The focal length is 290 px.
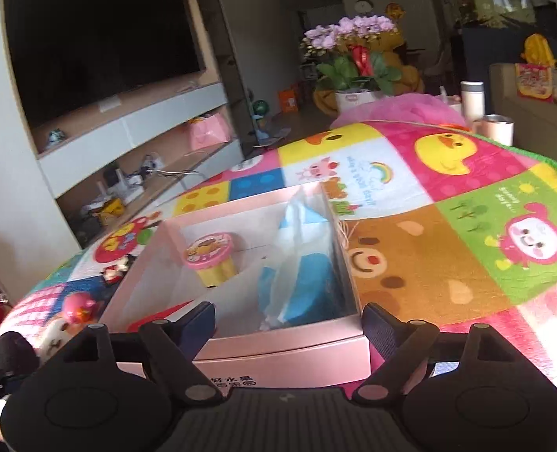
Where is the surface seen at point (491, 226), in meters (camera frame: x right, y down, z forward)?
(0.265, -0.002, 0.296)

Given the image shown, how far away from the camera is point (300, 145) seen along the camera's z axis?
1.858 feet

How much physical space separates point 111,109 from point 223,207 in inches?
63.52

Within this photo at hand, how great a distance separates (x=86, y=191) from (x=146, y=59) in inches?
37.33

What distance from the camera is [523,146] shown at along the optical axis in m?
1.14

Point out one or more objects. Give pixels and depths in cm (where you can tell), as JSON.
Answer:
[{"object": "blue-and-white tissue pack", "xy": [302, 275]}, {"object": "pink-lidded yellow cup", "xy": [212, 259], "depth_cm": 24.1}]

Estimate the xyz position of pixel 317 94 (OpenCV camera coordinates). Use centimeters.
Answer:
(26.0, -90.1, 185.1)

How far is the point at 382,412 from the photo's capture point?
0.05m

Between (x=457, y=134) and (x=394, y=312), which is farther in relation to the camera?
(x=457, y=134)

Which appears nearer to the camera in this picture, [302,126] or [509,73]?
[509,73]

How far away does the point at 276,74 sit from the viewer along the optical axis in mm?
4034

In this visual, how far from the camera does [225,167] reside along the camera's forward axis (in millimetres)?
2269

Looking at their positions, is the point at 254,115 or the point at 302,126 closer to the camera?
the point at 254,115

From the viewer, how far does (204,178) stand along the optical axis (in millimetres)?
1971

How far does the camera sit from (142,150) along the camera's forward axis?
1.85 metres

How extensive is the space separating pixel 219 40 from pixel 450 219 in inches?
103.21

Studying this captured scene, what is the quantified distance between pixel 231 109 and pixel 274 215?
2.41 meters

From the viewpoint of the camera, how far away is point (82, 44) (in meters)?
1.11
